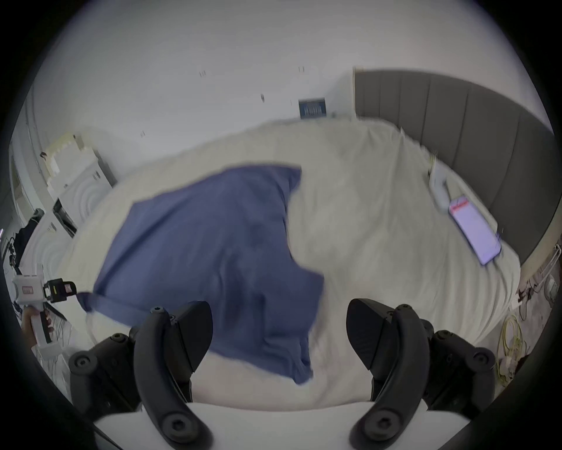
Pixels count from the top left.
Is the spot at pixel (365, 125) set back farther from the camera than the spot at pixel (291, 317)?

yes

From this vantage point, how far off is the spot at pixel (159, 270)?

11.1 inches

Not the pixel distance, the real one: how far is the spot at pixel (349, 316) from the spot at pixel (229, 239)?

10.2 inches

